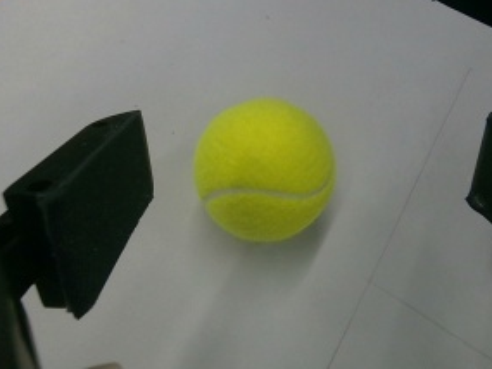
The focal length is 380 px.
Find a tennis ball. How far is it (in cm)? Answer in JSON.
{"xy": [264, 157], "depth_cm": 14.8}
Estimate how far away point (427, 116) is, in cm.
25.7
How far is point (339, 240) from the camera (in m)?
0.204
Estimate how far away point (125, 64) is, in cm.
24.1
